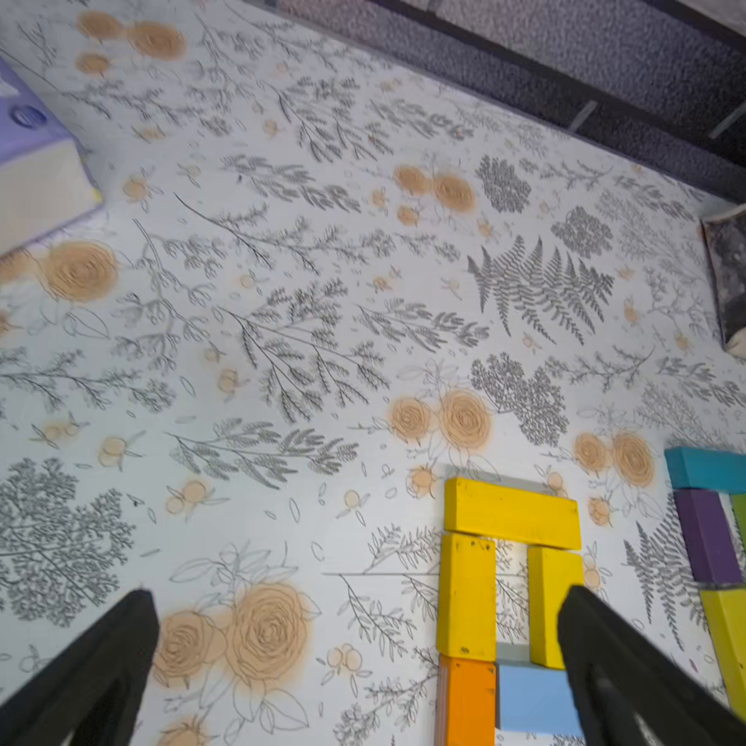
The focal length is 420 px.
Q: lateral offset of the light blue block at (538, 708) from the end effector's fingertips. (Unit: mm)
right by 102
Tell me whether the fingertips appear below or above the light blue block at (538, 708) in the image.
Above.
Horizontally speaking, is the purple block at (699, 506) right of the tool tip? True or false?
True.
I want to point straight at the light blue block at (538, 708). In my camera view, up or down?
down
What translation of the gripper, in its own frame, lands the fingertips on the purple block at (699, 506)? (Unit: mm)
right by 259, down by 137, forward by 173
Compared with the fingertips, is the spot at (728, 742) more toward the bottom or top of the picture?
Bottom.
